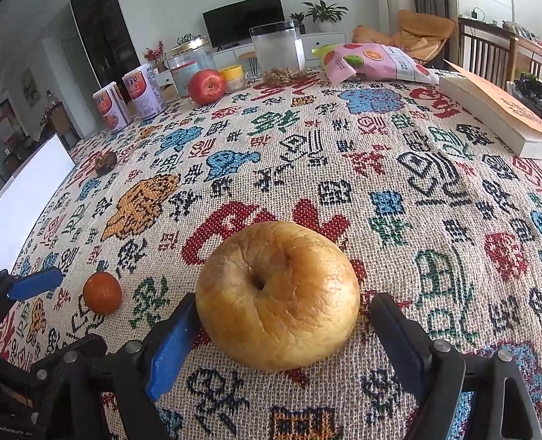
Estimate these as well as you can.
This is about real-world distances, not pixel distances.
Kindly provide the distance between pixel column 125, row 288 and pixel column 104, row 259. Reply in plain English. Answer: Looks like 0.052 m.
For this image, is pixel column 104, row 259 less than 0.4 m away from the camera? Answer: Yes
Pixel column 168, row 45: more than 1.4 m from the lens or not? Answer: Yes
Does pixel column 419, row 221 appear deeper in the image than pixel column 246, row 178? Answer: No
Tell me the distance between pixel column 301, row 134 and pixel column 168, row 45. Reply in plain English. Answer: Straight line: 3.138 m.
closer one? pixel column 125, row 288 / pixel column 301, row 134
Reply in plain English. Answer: Pixel column 125, row 288 is closer.
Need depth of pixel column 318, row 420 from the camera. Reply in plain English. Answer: Pixel column 318, row 420 sits about 0.080 m away.
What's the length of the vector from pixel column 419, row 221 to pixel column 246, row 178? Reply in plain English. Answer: Around 0.131 m.
